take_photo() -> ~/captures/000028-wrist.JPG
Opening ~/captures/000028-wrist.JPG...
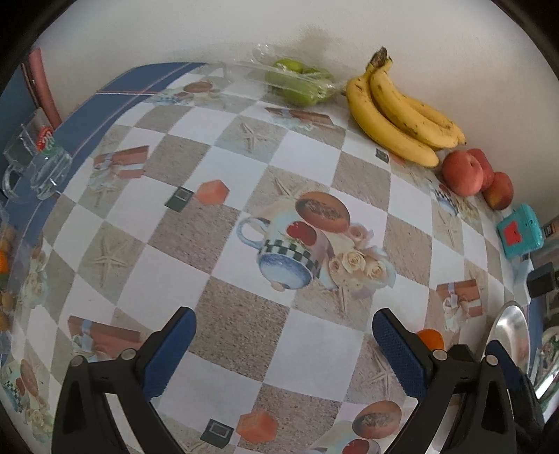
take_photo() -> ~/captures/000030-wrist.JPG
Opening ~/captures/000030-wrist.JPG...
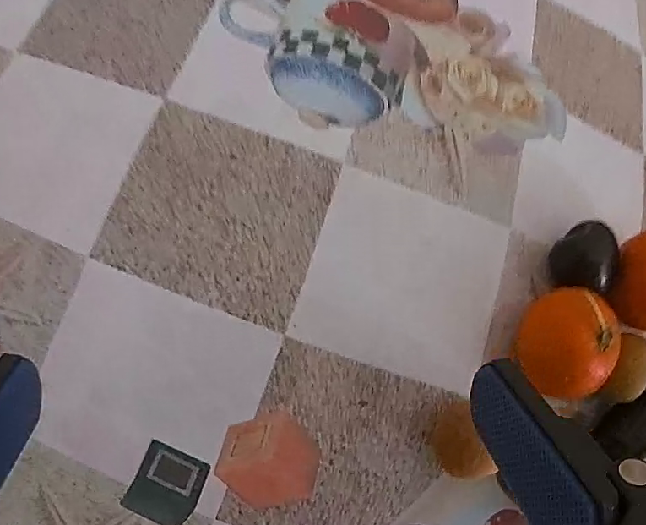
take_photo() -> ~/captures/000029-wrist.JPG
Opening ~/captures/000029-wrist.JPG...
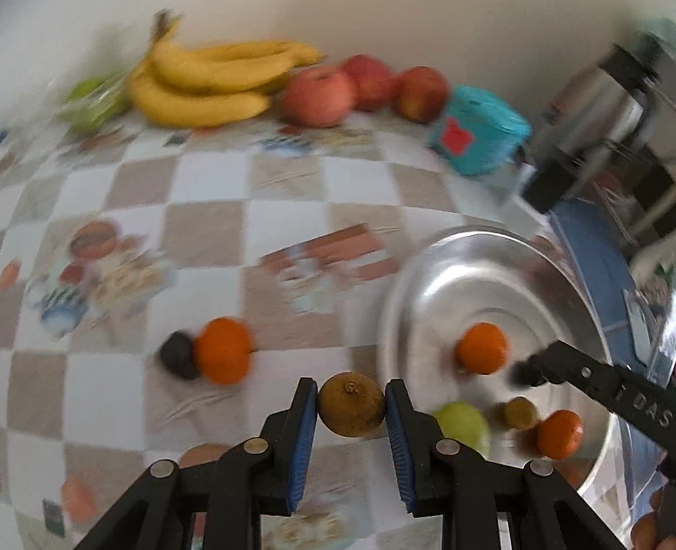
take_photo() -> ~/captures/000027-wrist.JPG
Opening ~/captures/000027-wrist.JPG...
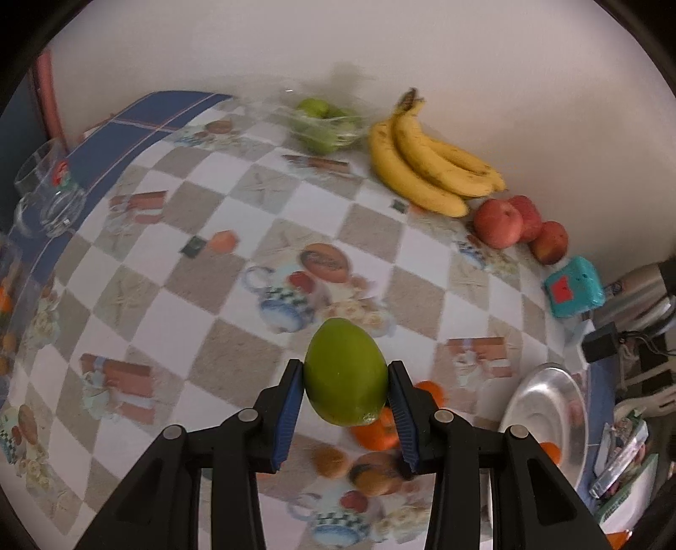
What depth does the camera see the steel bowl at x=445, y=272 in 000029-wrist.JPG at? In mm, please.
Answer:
233 mm.
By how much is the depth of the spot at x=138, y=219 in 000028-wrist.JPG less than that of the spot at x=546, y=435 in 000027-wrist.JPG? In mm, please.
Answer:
65 mm.
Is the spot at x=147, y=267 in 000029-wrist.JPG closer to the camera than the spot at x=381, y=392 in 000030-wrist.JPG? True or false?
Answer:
False.
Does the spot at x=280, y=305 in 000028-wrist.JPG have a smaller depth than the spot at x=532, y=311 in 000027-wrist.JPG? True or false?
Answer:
True.
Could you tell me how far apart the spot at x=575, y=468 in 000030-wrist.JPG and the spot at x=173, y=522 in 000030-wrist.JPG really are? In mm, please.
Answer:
115 mm.
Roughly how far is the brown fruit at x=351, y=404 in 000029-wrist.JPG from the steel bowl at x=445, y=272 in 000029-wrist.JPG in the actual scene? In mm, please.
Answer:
157 mm.
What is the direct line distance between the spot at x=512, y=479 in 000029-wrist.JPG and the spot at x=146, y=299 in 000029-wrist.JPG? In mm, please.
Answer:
220 mm.
